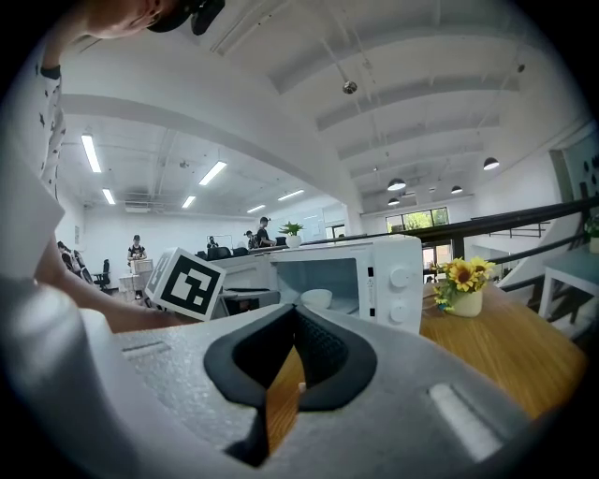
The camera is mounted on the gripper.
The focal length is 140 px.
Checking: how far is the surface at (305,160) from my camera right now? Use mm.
2329 millimeters
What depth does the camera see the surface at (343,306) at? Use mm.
430 millimeters
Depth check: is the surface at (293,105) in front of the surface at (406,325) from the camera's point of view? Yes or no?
No
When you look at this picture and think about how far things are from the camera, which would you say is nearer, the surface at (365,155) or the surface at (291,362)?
The surface at (291,362)
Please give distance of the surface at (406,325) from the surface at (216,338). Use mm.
349 millimeters
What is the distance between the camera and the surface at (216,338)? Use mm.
56 millimeters
